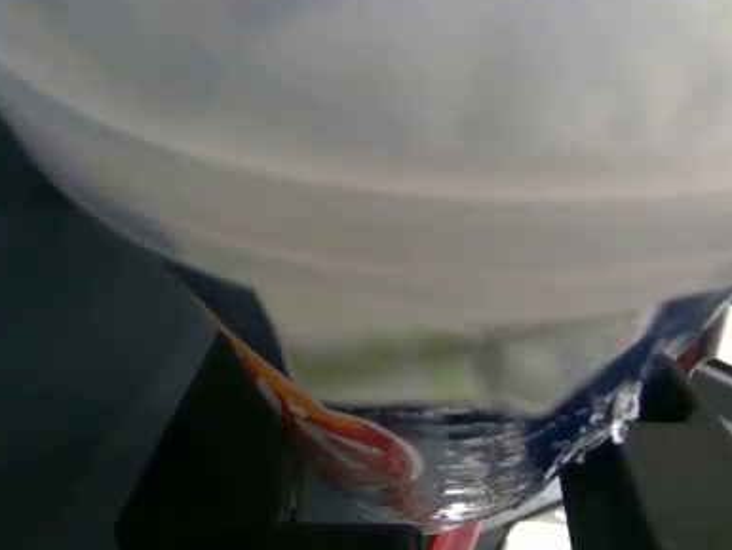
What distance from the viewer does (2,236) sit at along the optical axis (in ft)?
1.015

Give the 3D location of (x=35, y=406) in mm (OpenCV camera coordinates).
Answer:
(-142, 56, 270)

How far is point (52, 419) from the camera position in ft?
0.880

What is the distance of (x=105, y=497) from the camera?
25.4cm

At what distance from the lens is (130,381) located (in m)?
0.280

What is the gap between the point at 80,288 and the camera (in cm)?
30.0

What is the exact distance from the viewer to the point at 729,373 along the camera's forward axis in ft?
1.482

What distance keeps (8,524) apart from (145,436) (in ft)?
0.191

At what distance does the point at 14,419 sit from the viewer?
0.267m

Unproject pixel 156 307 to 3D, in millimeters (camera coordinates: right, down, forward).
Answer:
(-99, 15, 300)

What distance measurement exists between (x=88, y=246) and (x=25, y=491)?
11.7cm

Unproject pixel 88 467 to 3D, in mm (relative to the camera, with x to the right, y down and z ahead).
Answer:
(-114, 79, 260)

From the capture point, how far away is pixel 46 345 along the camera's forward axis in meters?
0.284

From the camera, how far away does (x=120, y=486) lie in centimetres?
25.7
